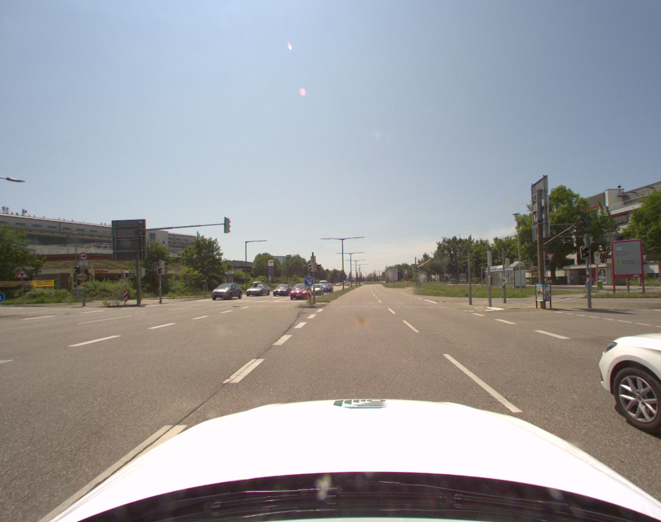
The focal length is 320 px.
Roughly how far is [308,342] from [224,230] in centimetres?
1919

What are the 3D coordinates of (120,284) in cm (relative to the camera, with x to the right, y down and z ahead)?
(-2657, 313, 4293)

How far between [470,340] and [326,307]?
12.8 m

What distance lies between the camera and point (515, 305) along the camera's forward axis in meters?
17.3

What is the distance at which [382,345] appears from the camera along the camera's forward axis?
7458mm

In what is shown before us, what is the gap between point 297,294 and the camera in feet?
97.8

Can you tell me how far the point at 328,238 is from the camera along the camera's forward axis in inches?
2143

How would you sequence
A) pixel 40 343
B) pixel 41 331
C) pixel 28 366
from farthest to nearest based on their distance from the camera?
pixel 41 331, pixel 40 343, pixel 28 366

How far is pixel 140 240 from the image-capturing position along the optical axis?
26.1 m

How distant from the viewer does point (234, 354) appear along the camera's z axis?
697 centimetres

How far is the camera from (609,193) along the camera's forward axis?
5087 cm

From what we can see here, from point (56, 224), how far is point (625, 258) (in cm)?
10366

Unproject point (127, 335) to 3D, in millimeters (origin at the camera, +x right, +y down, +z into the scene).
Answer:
(-6080, 2247, 10051)

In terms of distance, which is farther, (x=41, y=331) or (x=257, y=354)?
(x=41, y=331)

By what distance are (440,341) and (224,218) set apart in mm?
21231

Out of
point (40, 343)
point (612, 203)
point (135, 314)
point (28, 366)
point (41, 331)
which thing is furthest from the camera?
point (612, 203)

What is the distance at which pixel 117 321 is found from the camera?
14.2 m

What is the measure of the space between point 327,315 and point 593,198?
62.6 metres

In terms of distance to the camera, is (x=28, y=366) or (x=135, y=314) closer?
(x=28, y=366)

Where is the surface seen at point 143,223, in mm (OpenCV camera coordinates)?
(-14406, -2832, 26323)

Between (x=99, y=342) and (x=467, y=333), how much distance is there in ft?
33.1

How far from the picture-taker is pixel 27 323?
1407 cm

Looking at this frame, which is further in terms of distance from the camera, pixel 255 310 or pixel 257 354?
pixel 255 310
